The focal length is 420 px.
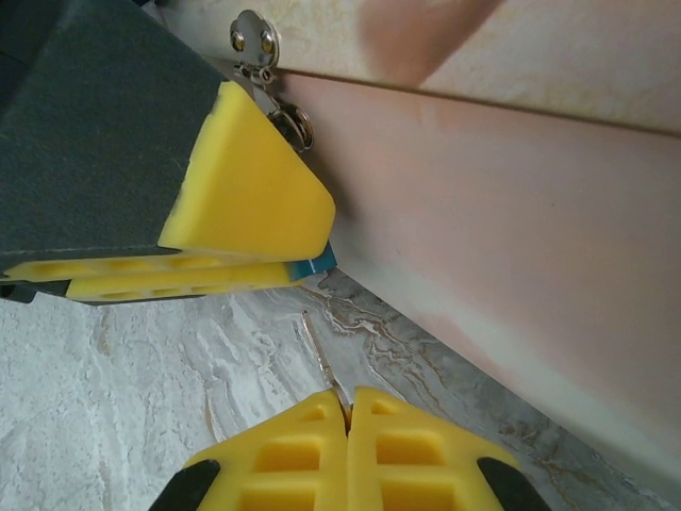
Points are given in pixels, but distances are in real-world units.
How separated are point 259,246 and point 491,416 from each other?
126mm

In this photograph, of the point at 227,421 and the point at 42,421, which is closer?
the point at 227,421

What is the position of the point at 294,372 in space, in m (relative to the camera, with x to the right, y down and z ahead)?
(-0.022, 0.055, 0.195)

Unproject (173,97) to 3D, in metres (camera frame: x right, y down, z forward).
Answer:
(-0.028, -0.026, 0.068)

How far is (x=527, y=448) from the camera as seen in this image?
0.152m

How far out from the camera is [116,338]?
239 millimetres

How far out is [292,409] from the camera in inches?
3.20

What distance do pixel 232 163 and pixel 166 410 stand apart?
0.174 m

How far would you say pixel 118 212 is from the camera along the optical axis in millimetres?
66

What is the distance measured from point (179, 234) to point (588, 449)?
0.156m

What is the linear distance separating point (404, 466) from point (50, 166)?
6.9cm

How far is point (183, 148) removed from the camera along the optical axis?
7.0 cm

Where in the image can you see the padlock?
[317, 263]

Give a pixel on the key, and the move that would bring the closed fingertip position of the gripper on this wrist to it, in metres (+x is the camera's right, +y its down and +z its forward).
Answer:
(325, 361), offset (-0.009, 0.013, 0.097)

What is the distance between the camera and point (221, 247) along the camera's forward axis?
76mm

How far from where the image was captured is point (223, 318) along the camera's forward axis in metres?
0.224

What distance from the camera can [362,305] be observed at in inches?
8.06

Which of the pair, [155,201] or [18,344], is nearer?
[155,201]

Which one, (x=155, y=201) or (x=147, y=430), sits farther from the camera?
(x=147, y=430)
